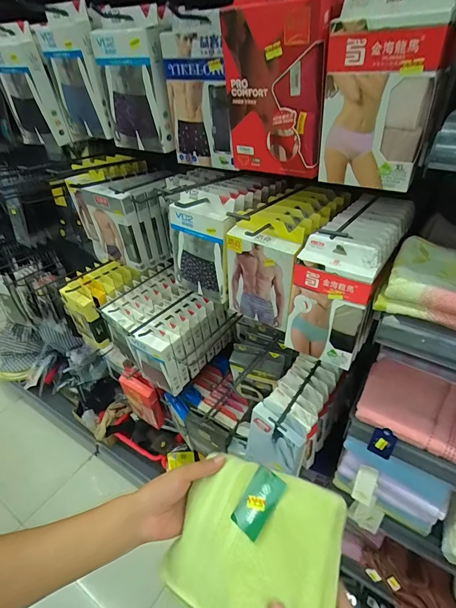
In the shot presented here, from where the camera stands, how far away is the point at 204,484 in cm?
43.5

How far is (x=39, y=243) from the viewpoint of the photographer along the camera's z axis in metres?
1.35

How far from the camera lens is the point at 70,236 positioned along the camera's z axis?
1.34 meters

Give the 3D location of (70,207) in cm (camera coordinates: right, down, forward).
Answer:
(-56.2, -34.3, 121.2)

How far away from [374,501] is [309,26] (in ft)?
2.68

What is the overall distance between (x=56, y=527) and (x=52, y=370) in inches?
59.19

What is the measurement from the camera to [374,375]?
0.69 metres

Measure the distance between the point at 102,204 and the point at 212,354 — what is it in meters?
0.56

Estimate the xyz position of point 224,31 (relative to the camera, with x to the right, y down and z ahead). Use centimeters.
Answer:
(-0.5, -33.6, 41.9)

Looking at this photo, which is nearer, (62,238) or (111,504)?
(111,504)

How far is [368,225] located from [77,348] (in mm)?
1469

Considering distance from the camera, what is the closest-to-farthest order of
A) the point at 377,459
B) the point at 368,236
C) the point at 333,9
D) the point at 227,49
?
the point at 333,9, the point at 227,49, the point at 368,236, the point at 377,459

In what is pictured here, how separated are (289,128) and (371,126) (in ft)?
0.33

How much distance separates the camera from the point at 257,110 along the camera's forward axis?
0.45 m

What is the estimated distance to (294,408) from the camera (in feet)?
2.37

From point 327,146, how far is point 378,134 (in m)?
0.06

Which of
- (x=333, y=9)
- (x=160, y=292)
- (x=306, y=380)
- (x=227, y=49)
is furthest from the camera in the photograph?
(x=160, y=292)

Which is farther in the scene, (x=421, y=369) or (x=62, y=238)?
(x=62, y=238)

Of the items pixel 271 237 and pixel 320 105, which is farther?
pixel 271 237

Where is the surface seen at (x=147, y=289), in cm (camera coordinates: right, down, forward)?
(-24.9, -4.6, 105.0)

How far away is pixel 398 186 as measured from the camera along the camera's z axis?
1.349 feet

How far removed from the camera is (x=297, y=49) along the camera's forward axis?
381mm

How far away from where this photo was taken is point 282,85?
0.41 m
